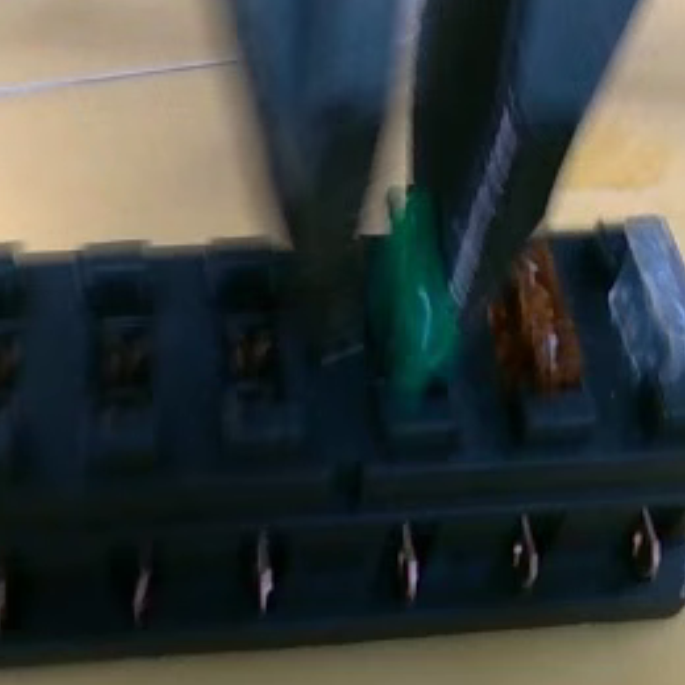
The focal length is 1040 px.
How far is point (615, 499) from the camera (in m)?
0.132
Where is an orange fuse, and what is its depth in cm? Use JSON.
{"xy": [533, 320], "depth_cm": 12.9}
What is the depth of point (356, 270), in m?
0.116
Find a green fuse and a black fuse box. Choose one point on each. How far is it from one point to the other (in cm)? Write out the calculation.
Green fuse: at (420, 314), depth ≈ 11.6 cm
Black fuse box: at (317, 465), depth ≈ 12.3 cm
Offset in the image plane ≈ 2.0 cm
Depth offset = 12.3 − 11.6 = 0.7 cm
Total distance = √(offset in the image plane² + depth offset²) = √(2.0² + 0.7²) = 2.1 cm
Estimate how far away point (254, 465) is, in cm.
12.4
